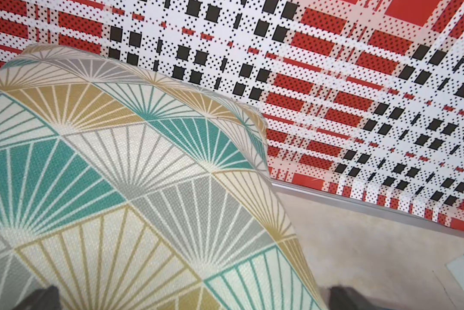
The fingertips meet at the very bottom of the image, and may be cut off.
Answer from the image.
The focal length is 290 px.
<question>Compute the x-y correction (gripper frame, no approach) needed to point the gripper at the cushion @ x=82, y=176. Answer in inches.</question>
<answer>3.1in to the left / 1.2in down.</answer>
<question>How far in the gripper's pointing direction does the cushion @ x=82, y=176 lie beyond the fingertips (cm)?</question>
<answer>11.6cm.</answer>
